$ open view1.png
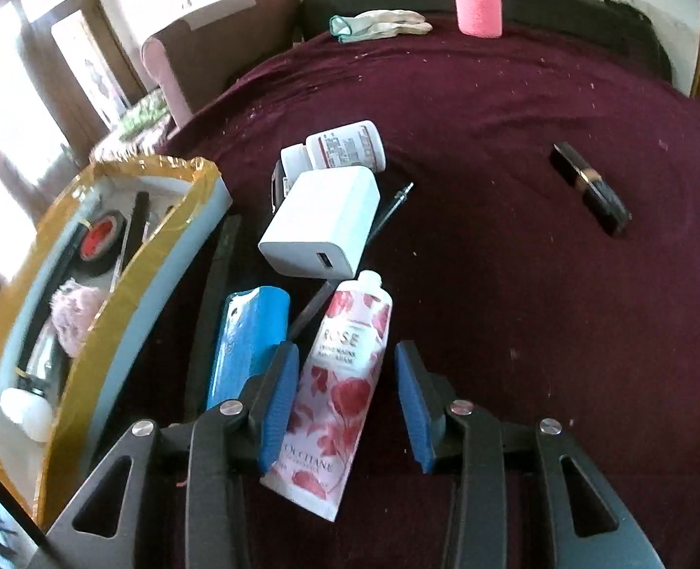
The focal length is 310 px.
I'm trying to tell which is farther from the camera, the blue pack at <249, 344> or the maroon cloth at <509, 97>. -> maroon cloth
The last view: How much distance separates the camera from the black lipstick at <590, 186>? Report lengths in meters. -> 0.136
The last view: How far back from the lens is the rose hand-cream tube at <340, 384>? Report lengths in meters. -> 0.112
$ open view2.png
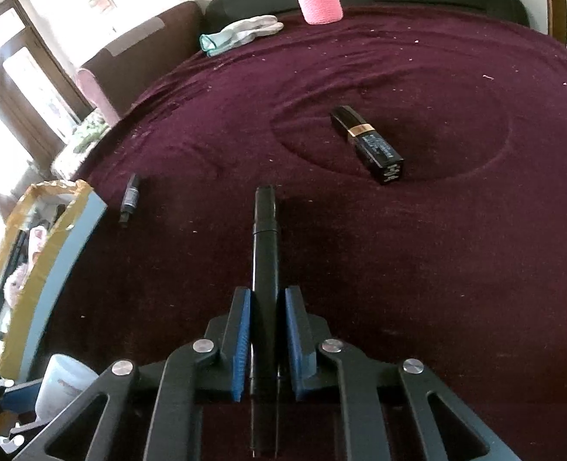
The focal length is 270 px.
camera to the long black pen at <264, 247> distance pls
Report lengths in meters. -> 0.133
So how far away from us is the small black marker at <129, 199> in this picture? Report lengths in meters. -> 0.209
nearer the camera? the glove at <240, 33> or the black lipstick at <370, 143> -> black lipstick
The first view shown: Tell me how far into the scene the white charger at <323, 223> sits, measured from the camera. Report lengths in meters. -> 0.134
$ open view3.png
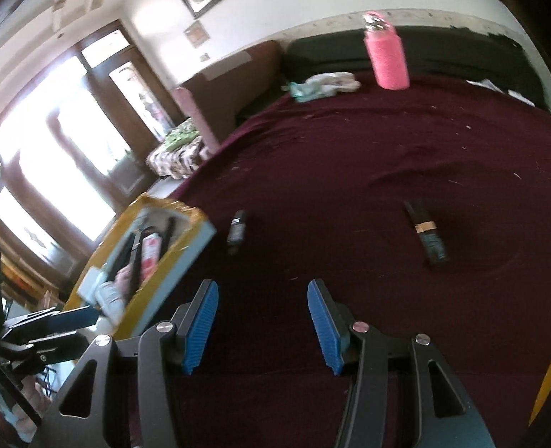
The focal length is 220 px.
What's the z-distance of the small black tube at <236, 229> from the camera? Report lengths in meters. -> 0.259
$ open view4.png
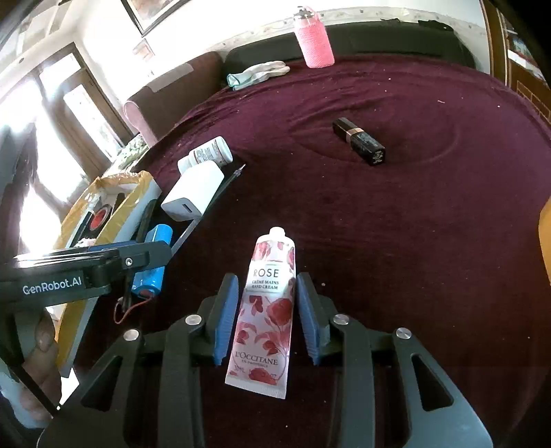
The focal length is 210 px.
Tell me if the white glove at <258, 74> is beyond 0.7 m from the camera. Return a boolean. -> false
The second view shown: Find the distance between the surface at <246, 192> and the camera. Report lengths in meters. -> 0.179
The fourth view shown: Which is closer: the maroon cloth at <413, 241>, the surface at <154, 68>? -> maroon cloth at <413, 241>
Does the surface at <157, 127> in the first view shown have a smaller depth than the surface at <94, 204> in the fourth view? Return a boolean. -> false
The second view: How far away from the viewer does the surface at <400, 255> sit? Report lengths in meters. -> 0.124
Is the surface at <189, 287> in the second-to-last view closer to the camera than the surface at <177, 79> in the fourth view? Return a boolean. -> true
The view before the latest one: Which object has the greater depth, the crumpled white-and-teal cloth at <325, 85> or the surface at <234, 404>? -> crumpled white-and-teal cloth at <325, 85>
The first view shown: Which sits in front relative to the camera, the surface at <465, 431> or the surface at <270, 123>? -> surface at <465, 431>
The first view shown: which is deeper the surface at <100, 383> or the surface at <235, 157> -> surface at <235, 157>
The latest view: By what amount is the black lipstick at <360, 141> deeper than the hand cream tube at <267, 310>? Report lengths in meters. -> 0.060
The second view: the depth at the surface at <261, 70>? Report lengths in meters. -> 0.306
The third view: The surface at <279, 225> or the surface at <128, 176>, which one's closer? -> surface at <279, 225>
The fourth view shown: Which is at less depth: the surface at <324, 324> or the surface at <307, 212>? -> surface at <324, 324>
